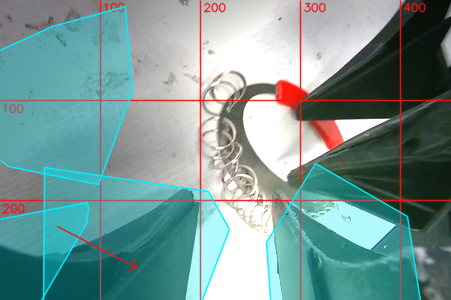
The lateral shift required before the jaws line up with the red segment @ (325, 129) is 7.2 cm right.
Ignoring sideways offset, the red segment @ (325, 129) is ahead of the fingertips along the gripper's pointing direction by 9.1 cm.
